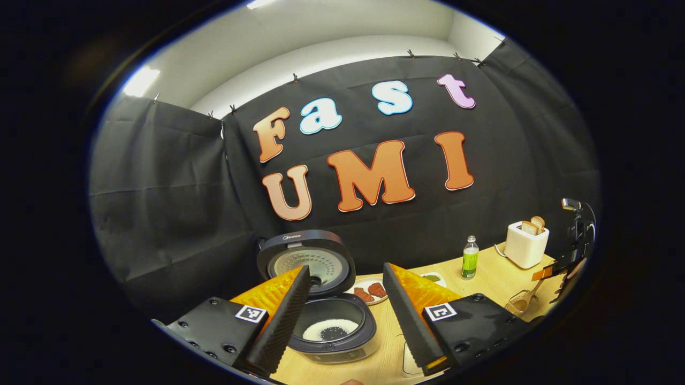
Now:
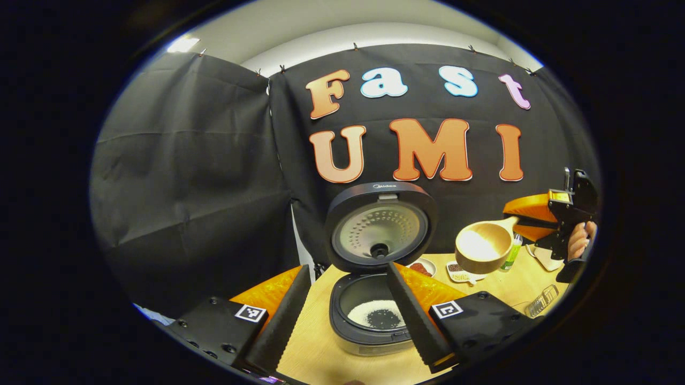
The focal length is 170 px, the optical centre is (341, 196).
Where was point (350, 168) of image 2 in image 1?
[300, 206]
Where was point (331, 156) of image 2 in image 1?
[283, 196]
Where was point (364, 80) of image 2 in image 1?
[302, 116]
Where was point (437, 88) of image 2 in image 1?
[370, 111]
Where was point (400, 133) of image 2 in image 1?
[337, 167]
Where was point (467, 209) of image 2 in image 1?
[418, 225]
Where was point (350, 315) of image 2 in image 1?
[304, 334]
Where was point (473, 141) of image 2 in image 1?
[411, 159]
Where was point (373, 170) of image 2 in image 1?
[321, 204]
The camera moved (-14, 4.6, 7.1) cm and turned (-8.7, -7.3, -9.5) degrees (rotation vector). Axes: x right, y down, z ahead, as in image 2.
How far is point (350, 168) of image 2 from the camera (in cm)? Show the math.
Match in image 1: (300, 206)
Lens distortion: small
Without the rotation = (300, 206) rotated by (8.7, 7.3, 9.5) degrees = (323, 175)
Parallax in x = 323 - 350 = -27 px
Pixels from centre = 323 - 341 = -18 px
Depth = (focal length * move right - pixels from centre * move ahead) / parallax = (170 * (-14) - (-18) * 7.1) / (-27) = (-2380 - (-127.8)) / (-27) = -2252.2 / (-27) = 83.4 cm
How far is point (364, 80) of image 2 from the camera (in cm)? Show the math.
Match in image 1: (302, 116)
Lens distortion: too large to triangulate
Depth ≈ 69.0 cm
